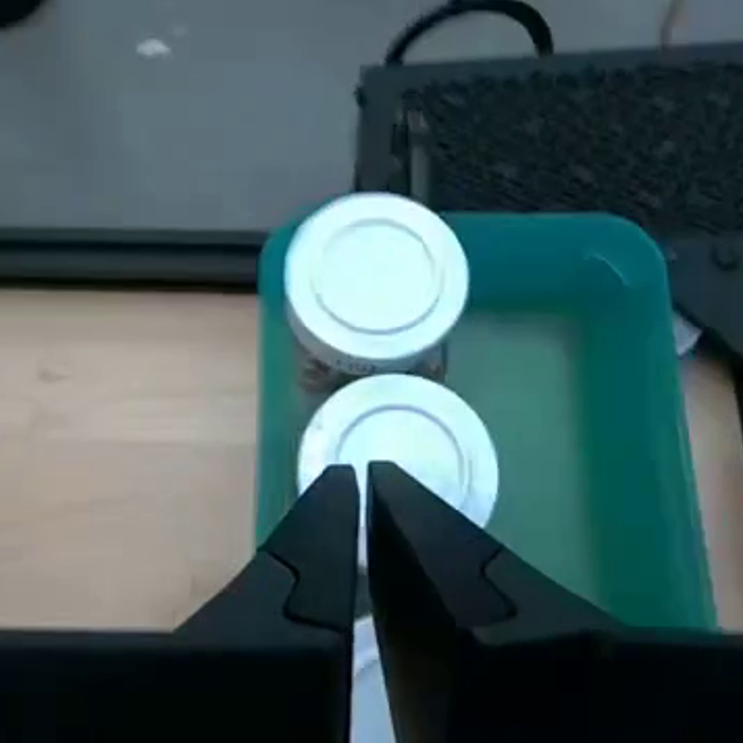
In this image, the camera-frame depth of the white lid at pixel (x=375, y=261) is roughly 16.4 cm.
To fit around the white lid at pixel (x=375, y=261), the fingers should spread 4.3 cm.
